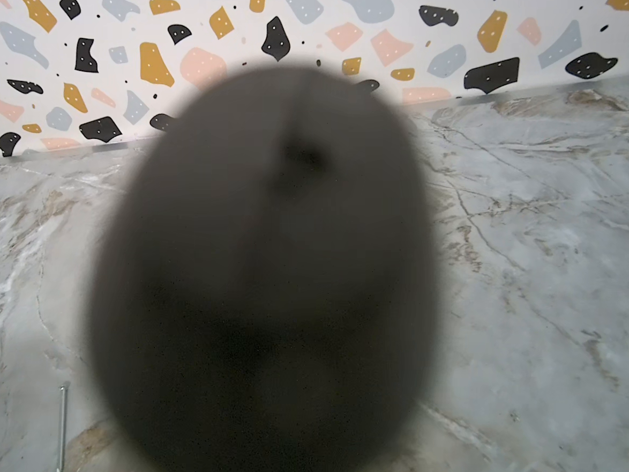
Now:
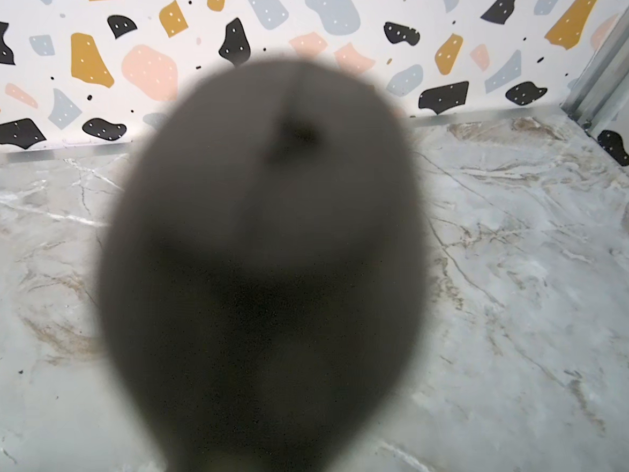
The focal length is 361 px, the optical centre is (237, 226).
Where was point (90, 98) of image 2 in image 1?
[155, 96]
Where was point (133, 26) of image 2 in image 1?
[188, 32]
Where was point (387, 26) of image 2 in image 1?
[422, 9]
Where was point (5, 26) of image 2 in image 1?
[91, 41]
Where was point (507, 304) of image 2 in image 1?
[528, 268]
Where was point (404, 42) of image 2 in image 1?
[442, 24]
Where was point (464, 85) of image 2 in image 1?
[514, 61]
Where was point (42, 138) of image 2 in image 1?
[118, 133]
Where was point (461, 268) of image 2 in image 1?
[484, 235]
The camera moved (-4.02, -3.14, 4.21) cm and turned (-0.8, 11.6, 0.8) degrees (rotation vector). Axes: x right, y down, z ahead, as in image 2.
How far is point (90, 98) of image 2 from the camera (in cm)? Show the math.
Match in image 1: (155, 96)
Lens distortion: small, but non-square pixels can throw off triangulation
Depth by eye ≈ 39.8 cm
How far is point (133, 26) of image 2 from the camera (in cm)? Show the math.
Match in image 1: (188, 32)
Lens distortion: small, but non-square pixels can throw off triangulation
Depth by eye ≈ 34.9 cm
